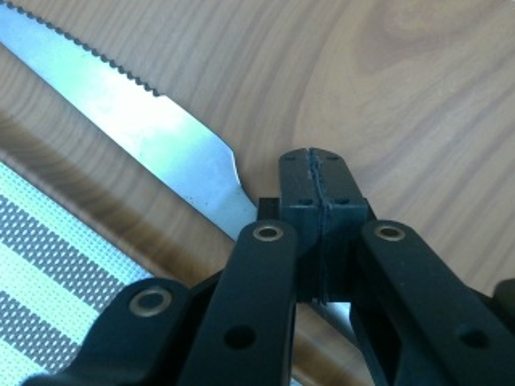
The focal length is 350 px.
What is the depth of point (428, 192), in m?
0.116
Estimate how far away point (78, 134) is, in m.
0.105
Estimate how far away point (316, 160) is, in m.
0.097
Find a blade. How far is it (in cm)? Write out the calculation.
Position in the image: (163, 137)
Edge pixels: (94, 122), (130, 79)
Span in pixels = sqrt((130 - 94)**2 + (122 - 79)**2) = 56 px
True span ~ 1.7 cm
Depth = focal length * true span / span in pixels = 350 * 1.7 / 56 = 10.6 cm
